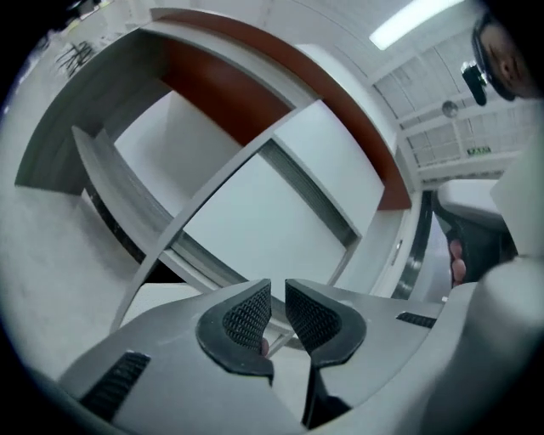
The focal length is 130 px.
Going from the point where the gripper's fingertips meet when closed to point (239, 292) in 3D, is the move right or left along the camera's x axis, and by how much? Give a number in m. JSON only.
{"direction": "left", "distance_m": 0.034}

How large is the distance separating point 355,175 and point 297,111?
0.428ft

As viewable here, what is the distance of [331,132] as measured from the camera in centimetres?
16.2

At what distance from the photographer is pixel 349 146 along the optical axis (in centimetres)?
17.4

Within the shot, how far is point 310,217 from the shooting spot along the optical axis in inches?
6.92

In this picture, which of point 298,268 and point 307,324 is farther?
point 298,268

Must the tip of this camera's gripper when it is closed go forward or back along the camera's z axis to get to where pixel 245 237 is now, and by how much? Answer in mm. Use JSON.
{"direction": "forward", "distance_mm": 34}

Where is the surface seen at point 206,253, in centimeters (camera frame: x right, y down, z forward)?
(-8.0, 4.2, 13.2)

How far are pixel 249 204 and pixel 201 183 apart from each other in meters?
0.361

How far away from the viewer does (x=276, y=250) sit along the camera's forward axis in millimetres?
157

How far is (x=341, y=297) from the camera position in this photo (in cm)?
6.8

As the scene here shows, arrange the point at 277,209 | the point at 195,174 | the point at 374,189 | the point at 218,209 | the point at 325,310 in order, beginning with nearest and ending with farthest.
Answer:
the point at 325,310 → the point at 218,209 → the point at 277,209 → the point at 374,189 → the point at 195,174

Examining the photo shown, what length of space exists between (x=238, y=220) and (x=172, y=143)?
20.89 inches

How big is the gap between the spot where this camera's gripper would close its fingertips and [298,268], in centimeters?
6.4

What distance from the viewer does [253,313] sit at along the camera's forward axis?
7.9 cm

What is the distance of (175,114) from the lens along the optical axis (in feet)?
1.245

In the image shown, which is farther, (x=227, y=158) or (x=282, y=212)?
(x=227, y=158)

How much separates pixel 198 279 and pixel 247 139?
0.402 metres

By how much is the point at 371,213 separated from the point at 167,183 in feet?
1.956

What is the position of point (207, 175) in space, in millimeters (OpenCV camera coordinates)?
(-241, -145, 409)

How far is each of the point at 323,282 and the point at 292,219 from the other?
111mm

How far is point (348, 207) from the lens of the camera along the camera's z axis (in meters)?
0.171

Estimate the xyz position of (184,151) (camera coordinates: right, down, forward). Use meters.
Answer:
(-0.348, -0.247, 0.396)

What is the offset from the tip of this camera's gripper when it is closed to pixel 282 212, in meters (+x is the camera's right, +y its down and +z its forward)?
(0.000, -0.058, 0.051)

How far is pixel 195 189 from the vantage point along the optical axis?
15.69 inches

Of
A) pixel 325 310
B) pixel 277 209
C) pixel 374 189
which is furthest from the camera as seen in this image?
pixel 374 189
